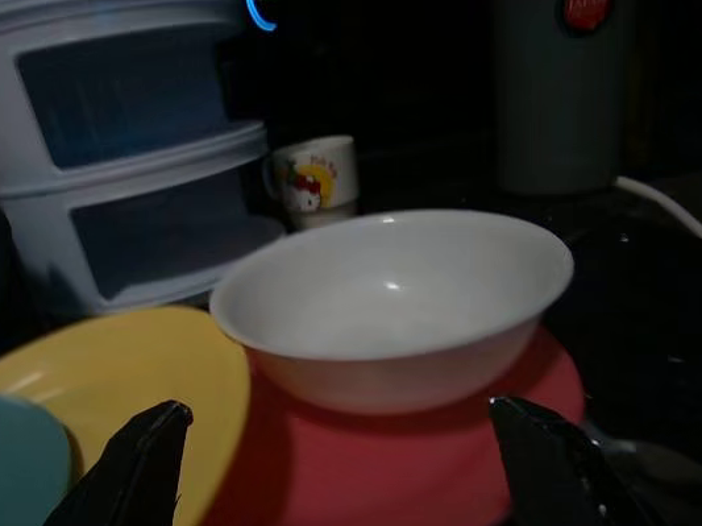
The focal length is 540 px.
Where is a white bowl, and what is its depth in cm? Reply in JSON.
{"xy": [393, 306], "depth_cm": 29.9}
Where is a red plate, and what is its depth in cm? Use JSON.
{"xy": [379, 476], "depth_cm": 20.1}
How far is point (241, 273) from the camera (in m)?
0.282
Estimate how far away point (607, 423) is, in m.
0.215
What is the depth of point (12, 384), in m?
0.279
